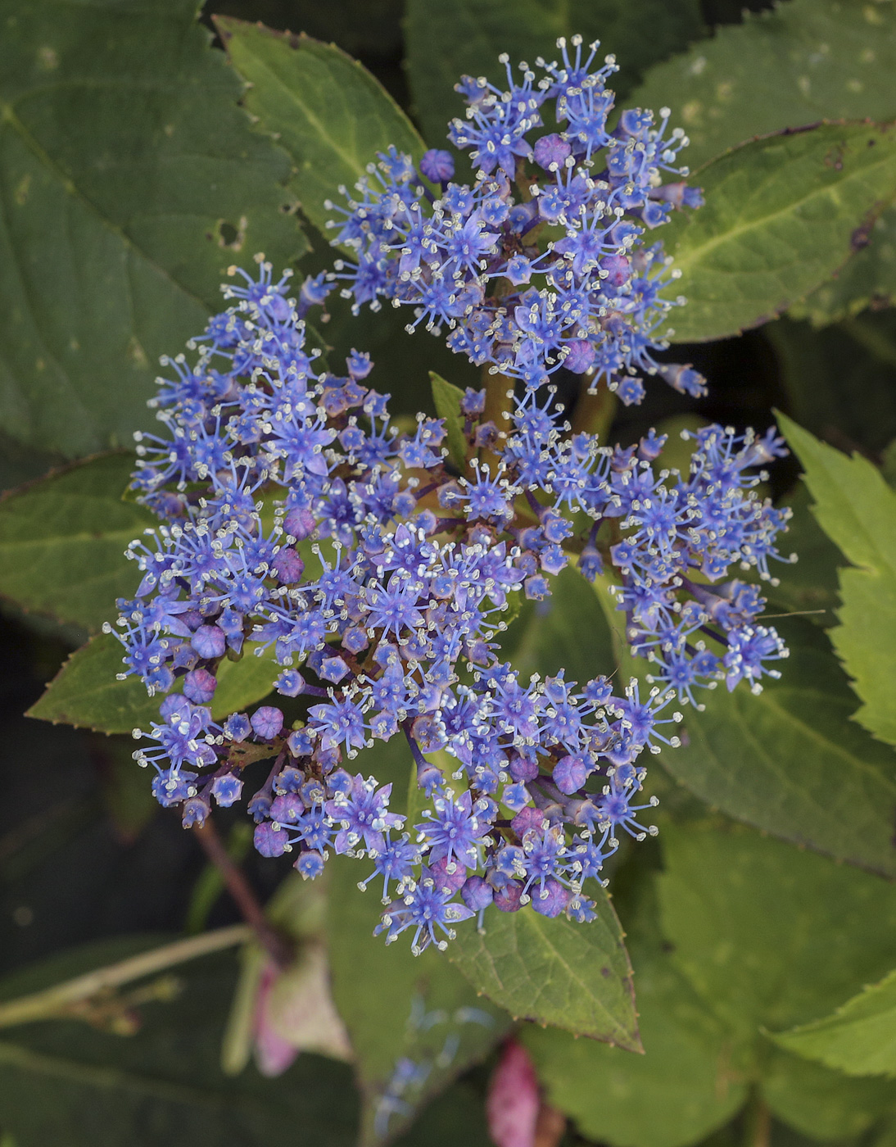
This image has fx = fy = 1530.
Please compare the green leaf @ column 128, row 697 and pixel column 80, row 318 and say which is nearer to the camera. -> The green leaf @ column 128, row 697
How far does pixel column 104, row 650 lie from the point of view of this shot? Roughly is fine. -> Roughly 22 centimeters
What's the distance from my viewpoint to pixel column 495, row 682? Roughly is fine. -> Roughly 20 centimeters
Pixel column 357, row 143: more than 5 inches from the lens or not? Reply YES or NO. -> YES
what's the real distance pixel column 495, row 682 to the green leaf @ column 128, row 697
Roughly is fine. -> Roughly 5 centimeters
